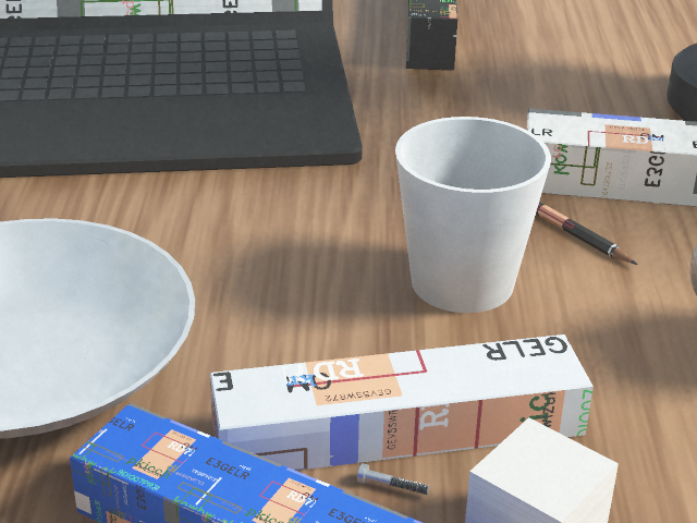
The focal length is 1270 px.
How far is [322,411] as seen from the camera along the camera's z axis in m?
0.608

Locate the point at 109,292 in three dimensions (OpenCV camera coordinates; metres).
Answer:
(-0.136, 0.018, 0.723)

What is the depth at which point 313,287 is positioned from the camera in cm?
75.2

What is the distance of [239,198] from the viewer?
834 millimetres

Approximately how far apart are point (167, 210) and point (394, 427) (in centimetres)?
27.1

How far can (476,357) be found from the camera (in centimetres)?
64.4

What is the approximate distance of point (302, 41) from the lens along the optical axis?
1013 millimetres

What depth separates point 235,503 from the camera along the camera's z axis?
0.552 metres

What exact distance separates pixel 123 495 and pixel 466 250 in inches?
9.41

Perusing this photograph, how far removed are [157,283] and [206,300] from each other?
0.040 m

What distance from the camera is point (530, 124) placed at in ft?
2.767

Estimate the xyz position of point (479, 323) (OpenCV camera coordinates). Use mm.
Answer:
(75, 35, 725)

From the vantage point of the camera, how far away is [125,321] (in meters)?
0.707

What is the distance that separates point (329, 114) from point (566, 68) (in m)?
0.218

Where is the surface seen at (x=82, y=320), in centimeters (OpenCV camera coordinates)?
(-15.0, 3.3, 71.4)

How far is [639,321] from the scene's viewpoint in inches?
28.67
